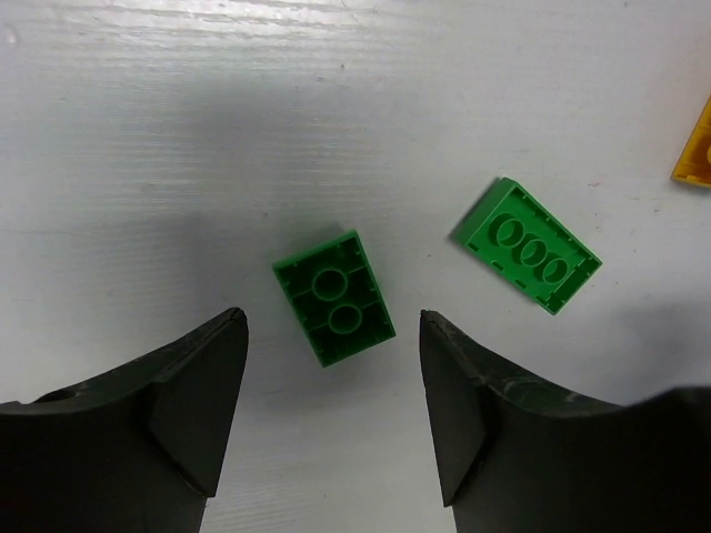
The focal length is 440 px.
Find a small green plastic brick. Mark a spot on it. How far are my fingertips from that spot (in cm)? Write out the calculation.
Where the fingertips would meet: at (331, 319), depth ~ 14.9 cm
Small green plastic brick: at (509, 232), depth ~ 18.3 cm
Ahead = object depth - fingertip depth = 18.3 - 14.9 = 3.4 cm
Right of the fingertips ~ 7.3 cm
Down from the fingertips ~ -3.3 cm
Distance = sqrt(ahead**2 + right**2 + down**2) = sqrt(3.4**2 + 7.3**2 + (-3.3)**2) = 8.7 cm
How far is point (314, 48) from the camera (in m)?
0.14
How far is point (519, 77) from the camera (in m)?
0.16
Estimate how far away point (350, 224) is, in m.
0.17
